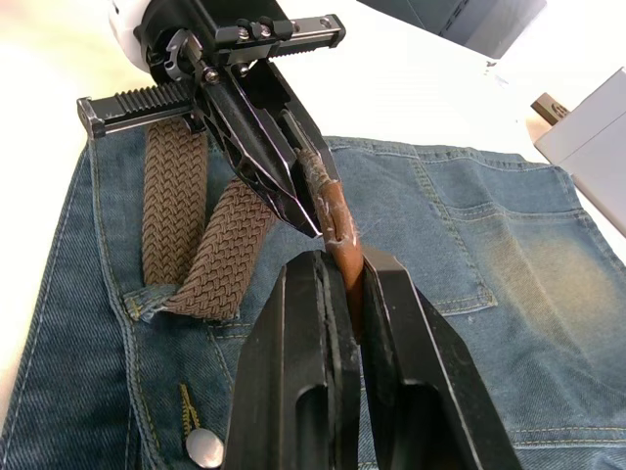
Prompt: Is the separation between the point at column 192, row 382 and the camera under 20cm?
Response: Yes.

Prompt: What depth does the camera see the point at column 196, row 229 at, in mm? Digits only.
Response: 193

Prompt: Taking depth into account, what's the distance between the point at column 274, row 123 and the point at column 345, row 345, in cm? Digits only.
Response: 9.7

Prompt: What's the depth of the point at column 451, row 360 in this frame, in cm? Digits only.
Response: 6.2

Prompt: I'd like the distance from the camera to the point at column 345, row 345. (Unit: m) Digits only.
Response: 0.064

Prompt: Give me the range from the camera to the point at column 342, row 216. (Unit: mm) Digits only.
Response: 89

